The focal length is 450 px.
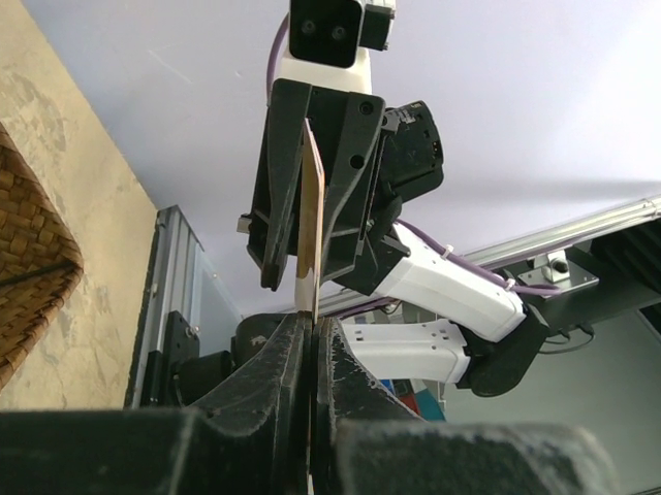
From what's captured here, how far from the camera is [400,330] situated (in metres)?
0.506

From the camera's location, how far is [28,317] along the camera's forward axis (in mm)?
238

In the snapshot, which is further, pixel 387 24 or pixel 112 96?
pixel 112 96

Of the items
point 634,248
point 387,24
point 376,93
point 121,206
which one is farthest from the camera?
point 634,248

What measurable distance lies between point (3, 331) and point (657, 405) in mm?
3203

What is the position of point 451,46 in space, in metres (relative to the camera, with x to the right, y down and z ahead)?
(0.162, -0.269, 0.592)

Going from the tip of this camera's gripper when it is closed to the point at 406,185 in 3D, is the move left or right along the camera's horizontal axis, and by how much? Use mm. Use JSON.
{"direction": "right", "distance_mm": 66}

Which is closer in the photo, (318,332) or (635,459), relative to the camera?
(318,332)

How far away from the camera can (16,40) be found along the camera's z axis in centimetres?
41.7

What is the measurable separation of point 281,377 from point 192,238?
0.666 meters

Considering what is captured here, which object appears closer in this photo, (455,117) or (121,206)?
(121,206)

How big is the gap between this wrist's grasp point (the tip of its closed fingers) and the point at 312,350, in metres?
0.037

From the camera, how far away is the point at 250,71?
57.0 cm

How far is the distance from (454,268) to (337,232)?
22.4cm

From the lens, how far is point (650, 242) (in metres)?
2.724

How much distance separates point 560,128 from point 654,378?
264.0 centimetres

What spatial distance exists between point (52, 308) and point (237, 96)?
422mm

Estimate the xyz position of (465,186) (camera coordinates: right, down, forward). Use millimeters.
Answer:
(230, -105, 756)

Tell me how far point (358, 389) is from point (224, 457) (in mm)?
45

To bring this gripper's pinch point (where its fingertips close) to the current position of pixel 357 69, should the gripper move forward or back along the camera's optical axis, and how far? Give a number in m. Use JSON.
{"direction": "forward", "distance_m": 0.126}

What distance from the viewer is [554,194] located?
80.2 cm

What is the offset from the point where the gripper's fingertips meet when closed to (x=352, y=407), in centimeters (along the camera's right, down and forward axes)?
(0.9, 0.2, -7.5)

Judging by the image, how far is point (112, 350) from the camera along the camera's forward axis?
0.415 m

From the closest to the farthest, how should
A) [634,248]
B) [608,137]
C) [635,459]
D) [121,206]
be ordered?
[121,206] → [608,137] → [635,459] → [634,248]

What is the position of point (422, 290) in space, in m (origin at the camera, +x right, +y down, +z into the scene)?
(0.091, 0.042, 0.435)

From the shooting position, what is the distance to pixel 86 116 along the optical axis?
0.507 metres

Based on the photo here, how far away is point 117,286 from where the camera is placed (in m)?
0.462
